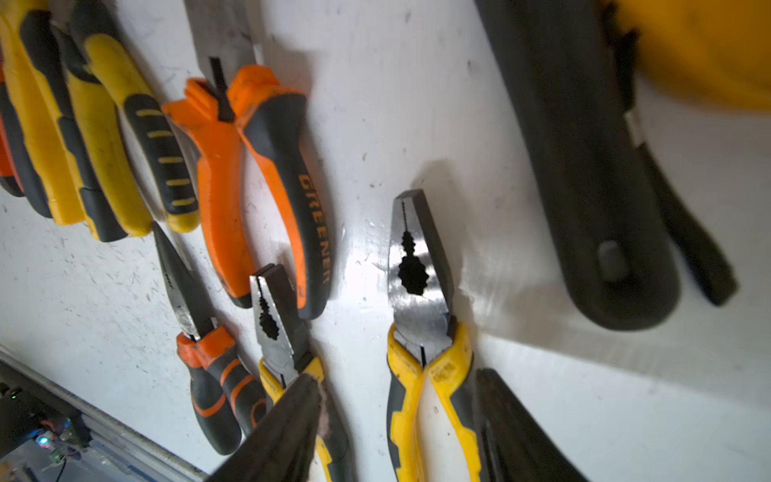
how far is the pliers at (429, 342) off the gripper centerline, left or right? Right by 0.5 inches.
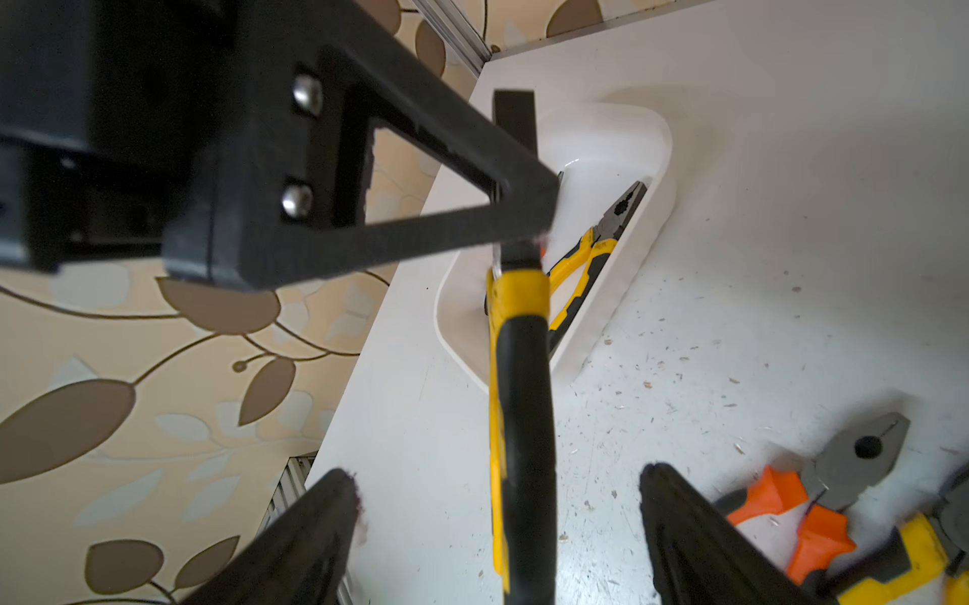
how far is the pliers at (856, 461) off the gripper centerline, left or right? Right by 7.4 inches.
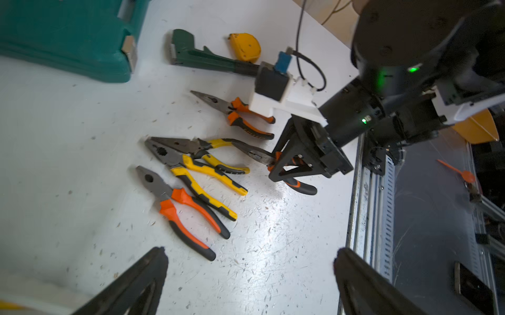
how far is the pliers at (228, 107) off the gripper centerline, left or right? Left by 1.6 inches.
